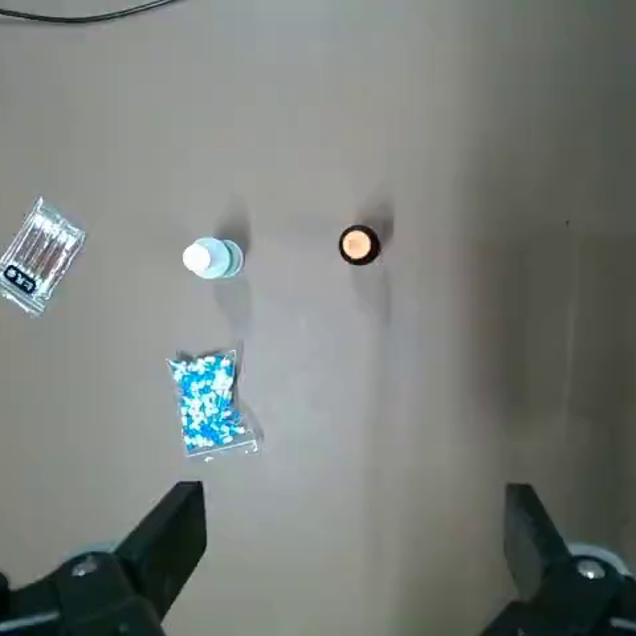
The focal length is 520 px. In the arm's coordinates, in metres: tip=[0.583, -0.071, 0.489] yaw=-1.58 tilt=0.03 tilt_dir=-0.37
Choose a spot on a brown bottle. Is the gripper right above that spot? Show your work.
Brown bottle: pixel (357, 245)
Spot straight below the gripper: (380, 328)
Gap right in the picture ≈ -0.023 m
Gap up in the picture ≈ 0.098 m
Picture right, in the arm's axes = (cos(yaw), sin(yaw)) = (cos(-1.58), sin(-1.58)) = (-0.009, -1.000)
Picture up, in the arm's axes = (-sin(yaw), cos(yaw)) = (1.000, -0.009)
Move = gap right × picture right + gap up × picture up = -0.023 × (-0.009, -1.000) + 0.098 × (1.000, -0.009) = (0.098, 0.022) m
New position = tip + move = (0.583, -0.071) + (0.098, 0.022) = (0.681, -0.049) m
Length of the move = √(0.098² + 0.022²) = 0.100 m
Lined up (within 0.02 m)? 0.100 ≥ 0.02, so no
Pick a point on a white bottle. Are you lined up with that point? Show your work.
White bottle: pixel (210, 256)
Spot straight below the gripper: (380, 328)
Gap right in the picture ≈ -0.181 m
Gap up in the picture ≈ 0.088 m
Picture right, in the arm's axes = (cos(yaw), sin(yaw)) = (cos(-1.58), sin(-1.58)) = (-0.009, -1.000)
Picture up, in the arm's axes = (-sin(yaw), cos(yaw)) = (1.000, -0.009)
Move = gap right × picture right + gap up × picture up = -0.181 × (-0.009, -1.000) + 0.088 × (1.000, -0.009) = (0.090, 0.180) m
New position = tip + move = (0.583, -0.071) + (0.090, 0.180) = (0.673, 0.109) m
Length of the move = √(0.090² + 0.180²) = 0.201 m
Lined up (within 0.02 m)? 0.201 ≥ 0.02, so no
